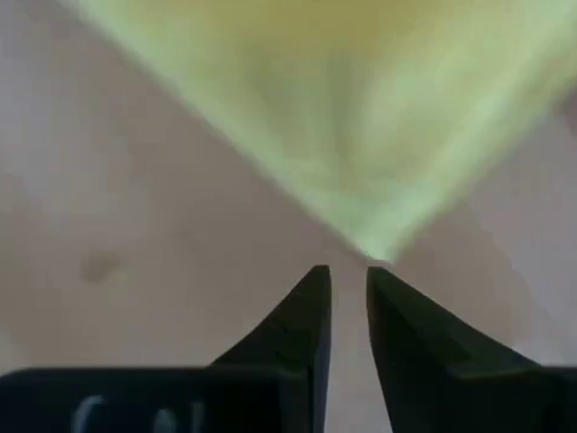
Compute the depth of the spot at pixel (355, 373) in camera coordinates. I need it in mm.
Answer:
Its depth is about 158 mm.
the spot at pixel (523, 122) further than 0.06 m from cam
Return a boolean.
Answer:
True
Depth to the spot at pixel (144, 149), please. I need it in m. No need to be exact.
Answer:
Roughly 0.16 m from the viewpoint.
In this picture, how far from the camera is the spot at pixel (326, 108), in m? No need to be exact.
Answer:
The depth is 0.15 m.
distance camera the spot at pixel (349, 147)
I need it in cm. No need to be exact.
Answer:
It's about 15 cm away.
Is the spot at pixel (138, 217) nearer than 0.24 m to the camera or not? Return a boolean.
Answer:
True
